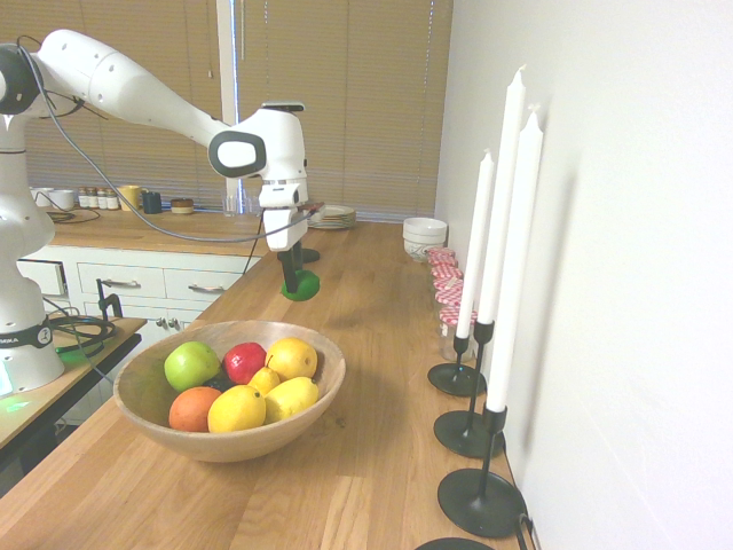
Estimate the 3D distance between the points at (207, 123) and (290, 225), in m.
0.29
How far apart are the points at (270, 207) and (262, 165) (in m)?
0.08
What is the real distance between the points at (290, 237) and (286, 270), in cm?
8.2
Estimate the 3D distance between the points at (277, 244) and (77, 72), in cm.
44.4
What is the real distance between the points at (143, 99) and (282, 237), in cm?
35.6
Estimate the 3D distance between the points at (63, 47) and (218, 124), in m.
0.28
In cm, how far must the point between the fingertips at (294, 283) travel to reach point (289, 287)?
3.2
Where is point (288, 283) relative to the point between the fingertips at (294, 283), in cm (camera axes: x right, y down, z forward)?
-0.8, -0.1, -3.4
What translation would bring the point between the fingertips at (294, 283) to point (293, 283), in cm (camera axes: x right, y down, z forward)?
0.3, -0.1, -3.5
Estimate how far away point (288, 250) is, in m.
0.87
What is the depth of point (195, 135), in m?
0.92
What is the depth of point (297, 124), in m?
0.84
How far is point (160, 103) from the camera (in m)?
0.85
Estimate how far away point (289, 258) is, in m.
0.88
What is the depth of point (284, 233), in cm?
81.0
